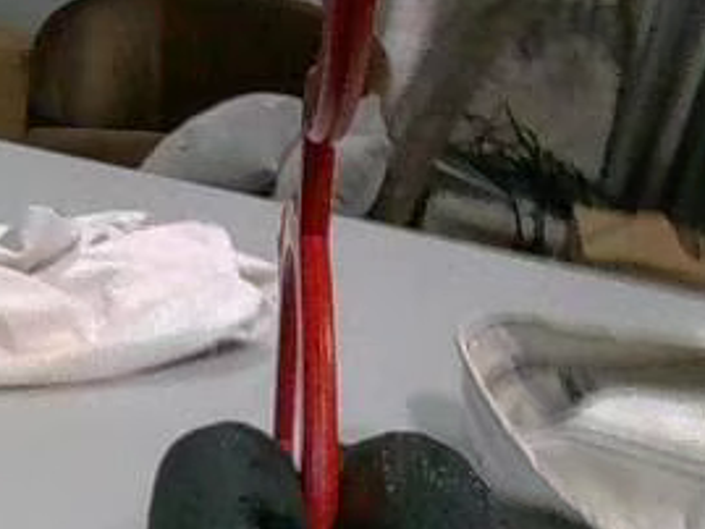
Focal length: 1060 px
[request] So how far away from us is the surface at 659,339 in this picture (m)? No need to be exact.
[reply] approx. 0.46 m
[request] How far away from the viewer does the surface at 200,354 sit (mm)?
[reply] approx. 552 mm
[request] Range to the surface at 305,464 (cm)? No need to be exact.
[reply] approx. 9 cm
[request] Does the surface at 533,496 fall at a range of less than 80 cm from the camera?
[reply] yes
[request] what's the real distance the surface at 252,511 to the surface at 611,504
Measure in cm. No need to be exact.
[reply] approx. 38 cm
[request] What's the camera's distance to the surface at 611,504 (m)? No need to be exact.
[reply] approx. 0.43 m
